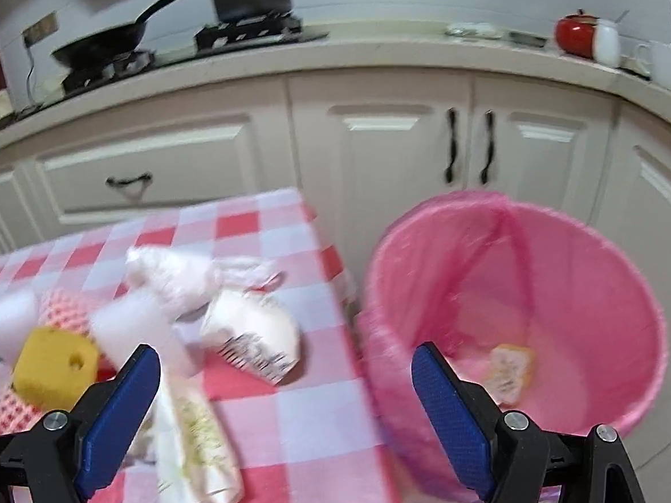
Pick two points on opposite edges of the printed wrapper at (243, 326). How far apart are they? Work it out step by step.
Actual span ≈ 7.6 cm
Opposite edges: (208, 305), (299, 360)
Span in pixels = √((299 − 208)² + (360 − 305)²) = 106 px
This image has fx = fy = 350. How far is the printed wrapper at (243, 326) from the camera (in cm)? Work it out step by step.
Distance from the camera = focal length × actual span / span in pixels = 350 × 7.6 / 106 = 25.1 cm
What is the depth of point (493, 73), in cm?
41.2
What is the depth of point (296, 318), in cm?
30.3
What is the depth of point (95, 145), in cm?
66.1
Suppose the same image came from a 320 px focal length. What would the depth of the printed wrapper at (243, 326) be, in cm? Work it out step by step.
Distance from the camera = focal length × actual span / span in pixels = 320 × 7.6 / 106 = 22.9 cm
